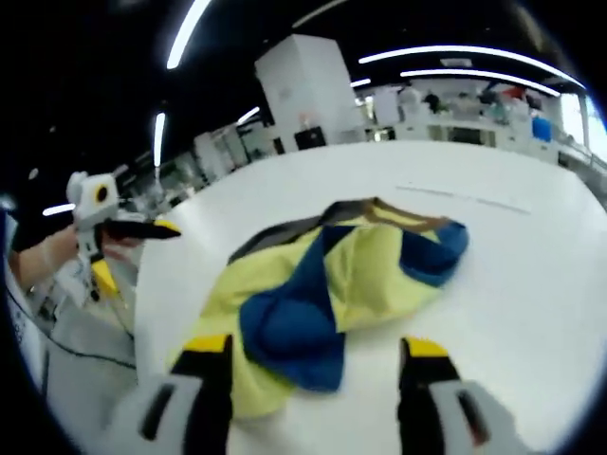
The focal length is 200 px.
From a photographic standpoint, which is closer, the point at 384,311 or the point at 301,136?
the point at 384,311

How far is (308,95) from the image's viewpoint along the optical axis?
2.091 meters

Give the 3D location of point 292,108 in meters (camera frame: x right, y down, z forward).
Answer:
(-0.281, -1.968, 2.355)

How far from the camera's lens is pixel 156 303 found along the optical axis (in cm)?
28.6

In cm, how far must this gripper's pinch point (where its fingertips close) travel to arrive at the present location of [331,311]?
2.3

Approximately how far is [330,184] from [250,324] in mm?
431

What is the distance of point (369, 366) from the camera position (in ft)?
0.432

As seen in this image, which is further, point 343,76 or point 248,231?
point 343,76

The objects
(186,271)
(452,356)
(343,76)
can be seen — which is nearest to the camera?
(452,356)

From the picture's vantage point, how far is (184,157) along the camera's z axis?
4419 mm

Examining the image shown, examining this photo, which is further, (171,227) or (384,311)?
(171,227)

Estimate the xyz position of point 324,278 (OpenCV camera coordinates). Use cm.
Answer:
(1.0, 2.7, 16.0)

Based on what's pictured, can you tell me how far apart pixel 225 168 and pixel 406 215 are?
615.6 cm

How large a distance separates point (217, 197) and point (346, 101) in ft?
8.589

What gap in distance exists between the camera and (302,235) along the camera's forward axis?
0.979 feet

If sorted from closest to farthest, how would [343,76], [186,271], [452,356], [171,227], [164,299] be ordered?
[452,356], [171,227], [164,299], [186,271], [343,76]

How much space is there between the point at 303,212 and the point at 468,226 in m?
0.305

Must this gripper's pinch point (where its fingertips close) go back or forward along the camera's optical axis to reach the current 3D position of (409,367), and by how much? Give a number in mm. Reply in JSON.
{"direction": "back", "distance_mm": 59}

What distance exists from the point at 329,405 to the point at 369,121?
8.836ft

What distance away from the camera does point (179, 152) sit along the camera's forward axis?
13.941ft

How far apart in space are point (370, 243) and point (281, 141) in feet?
10.656

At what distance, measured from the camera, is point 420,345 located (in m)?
0.081

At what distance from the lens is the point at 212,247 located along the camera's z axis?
1.319 ft

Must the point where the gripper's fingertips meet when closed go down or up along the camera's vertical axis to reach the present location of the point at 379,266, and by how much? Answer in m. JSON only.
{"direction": "up", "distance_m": 0.039}

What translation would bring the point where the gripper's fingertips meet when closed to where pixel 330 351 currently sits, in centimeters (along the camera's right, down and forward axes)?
(0.3, 2.9, 1.4)

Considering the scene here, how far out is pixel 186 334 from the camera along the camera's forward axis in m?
0.209

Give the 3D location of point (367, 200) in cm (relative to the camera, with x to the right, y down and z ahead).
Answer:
(9.6, -7.8, 32.9)
